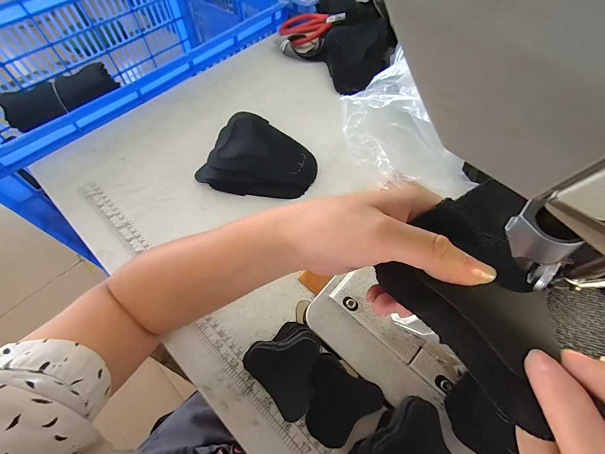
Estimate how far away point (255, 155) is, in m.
0.394
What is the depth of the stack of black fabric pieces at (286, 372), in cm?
29.2
